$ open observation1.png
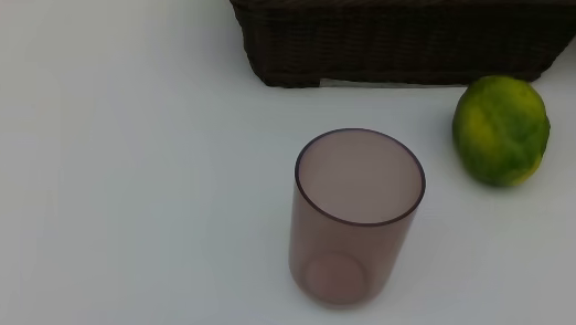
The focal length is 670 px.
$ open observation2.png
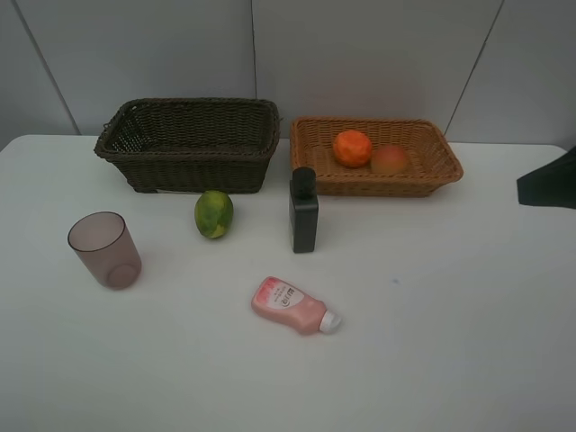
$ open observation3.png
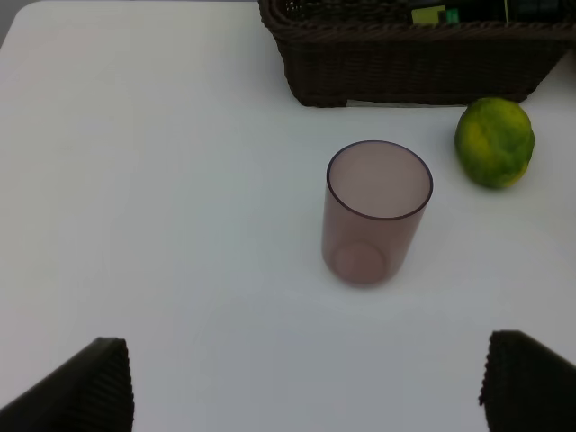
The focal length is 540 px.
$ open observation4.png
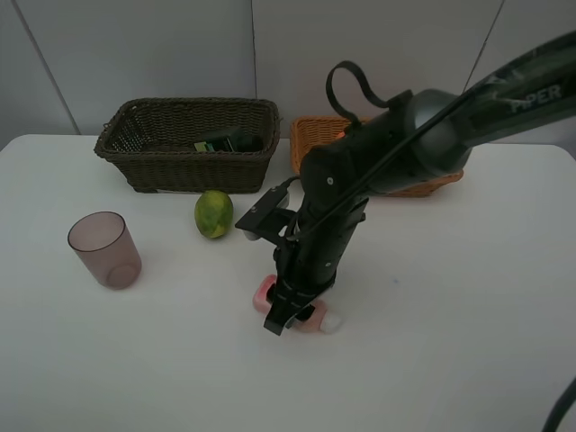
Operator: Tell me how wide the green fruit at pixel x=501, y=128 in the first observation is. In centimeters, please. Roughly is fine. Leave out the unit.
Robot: 6
